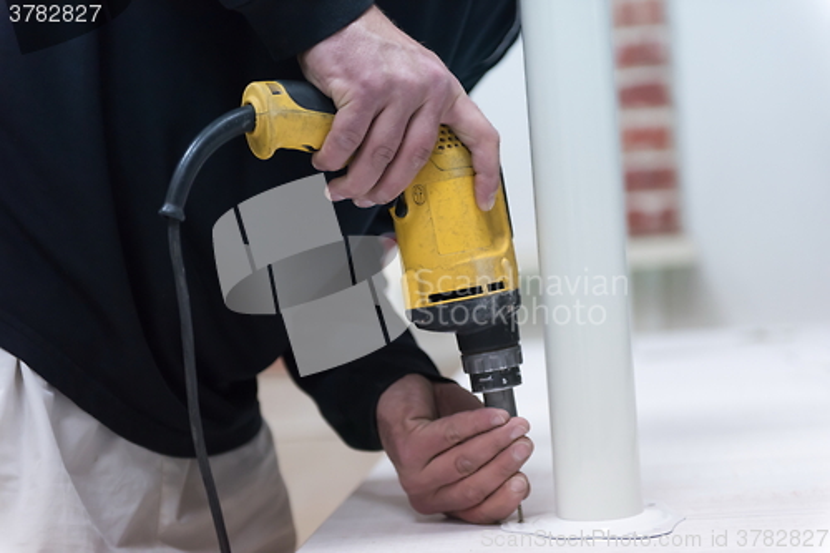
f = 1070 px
How far is the yellow power drill at (425, 238) from me, looking through this camera? (Unit: centimetres) Return JSON.
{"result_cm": 85.6}
how long is the white pipe base at (601, 528) actually, not in the image
(Unit: centimetres) Return JSON.
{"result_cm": 13.7}
